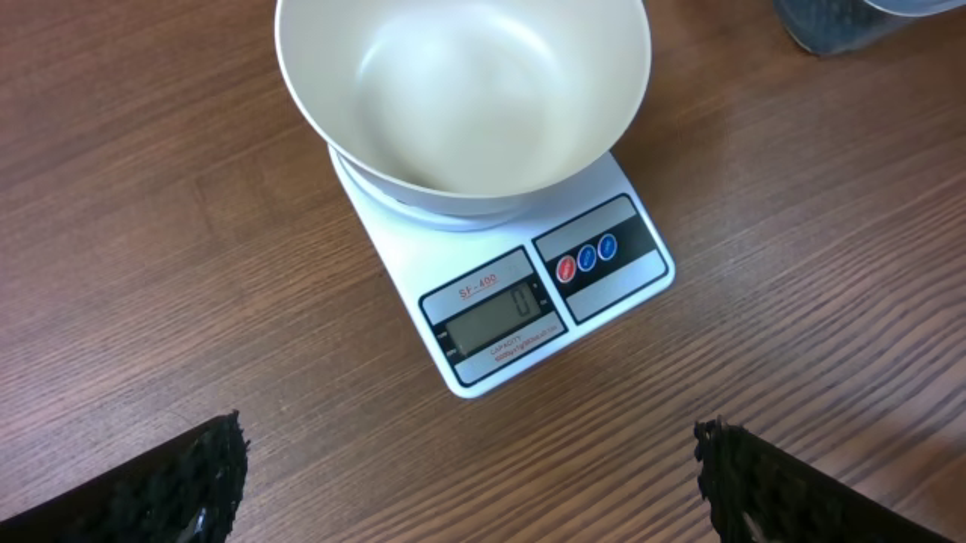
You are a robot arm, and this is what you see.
How far to the side of the end effector does the white scale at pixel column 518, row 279 lie? Use inches. Leave out the unit. Count right as positive. 0.8
Along the gripper's forward direction, how far do the fingertips have left to the white scale? Use inches. Leave out the unit. 6.9
